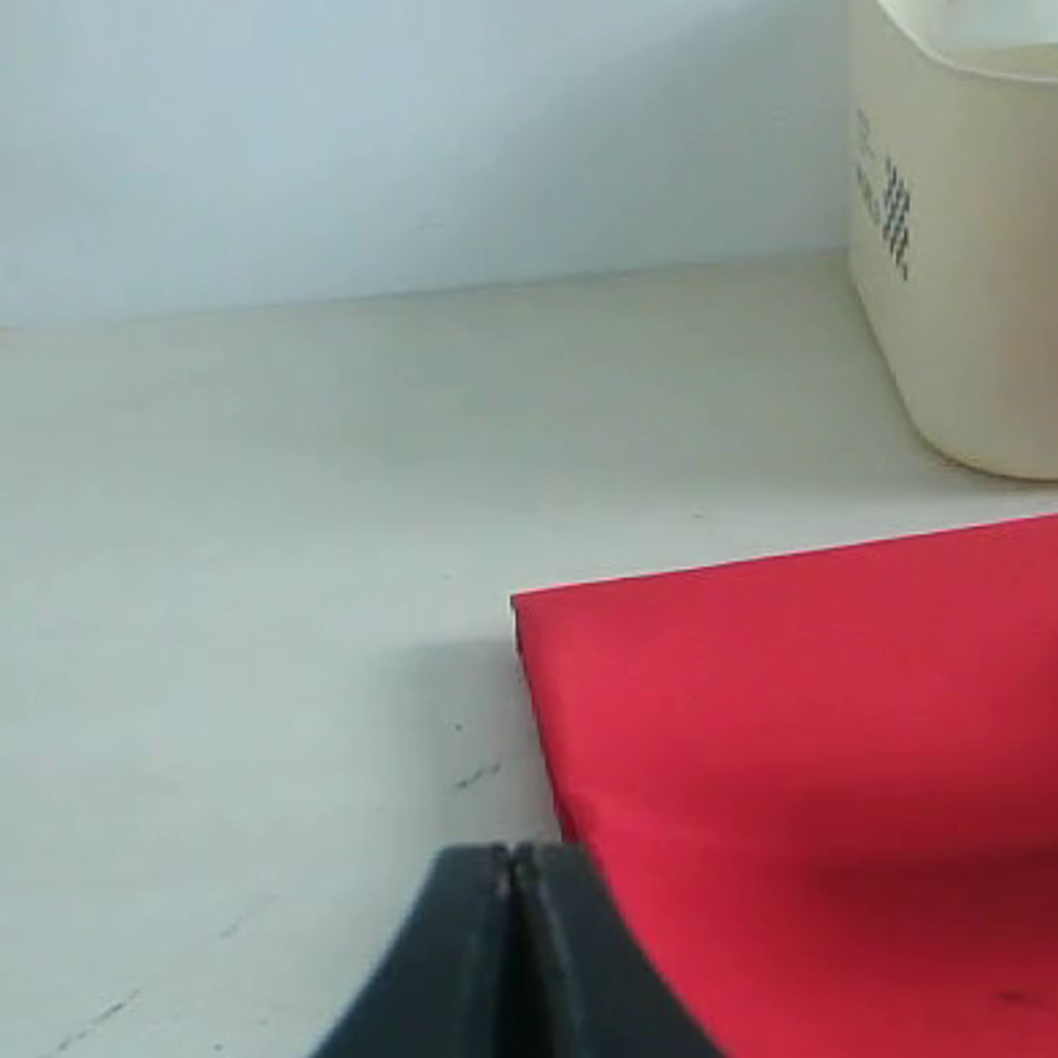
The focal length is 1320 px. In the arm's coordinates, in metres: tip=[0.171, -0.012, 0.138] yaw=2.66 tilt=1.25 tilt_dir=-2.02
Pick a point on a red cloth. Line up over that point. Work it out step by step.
Red cloth: at (878, 784)
Going straight down, the gripper lands: below the image
Error right in the image ~ 0.082 m
Error up in the image ~ 0.166 m
Image right, in the arm's axes = (cos(yaw), sin(yaw)) = (cos(2.66), sin(2.66)) = (-0.886, 0.463)
Image up, in the arm's axes = (-sin(yaw), cos(yaw)) = (-0.463, -0.886)
Move = error right * image right + error up * image up = 0.082 * (-0.886, 0.463) + 0.166 * (-0.463, -0.886) = (-0.150, -0.109) m
Goal = tip + move = (0.171, -0.012) + (-0.150, -0.109) = (0.021, -0.121) m
Distance to move = sqrt((-0.150)**2 + (-0.109)**2) = 0.185 m
Lined up before moving (within 0.02 m)? 0.185 >= 0.02, so no
